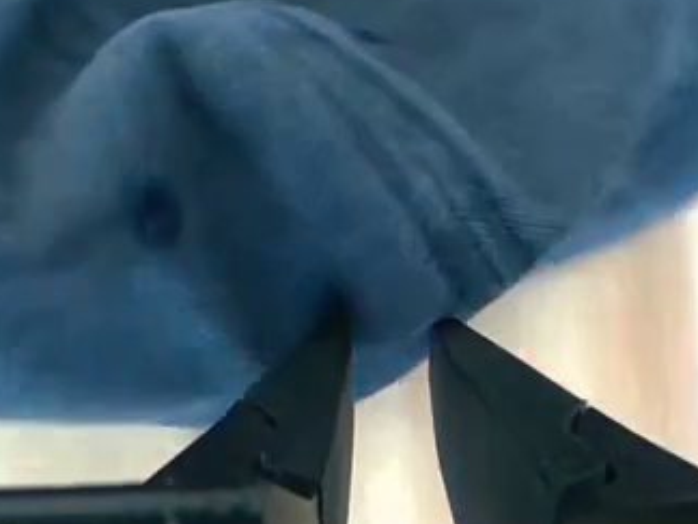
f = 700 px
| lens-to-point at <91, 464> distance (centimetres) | 14.1 |
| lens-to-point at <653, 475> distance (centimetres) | 6.3 |
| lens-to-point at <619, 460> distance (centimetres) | 6.5 |
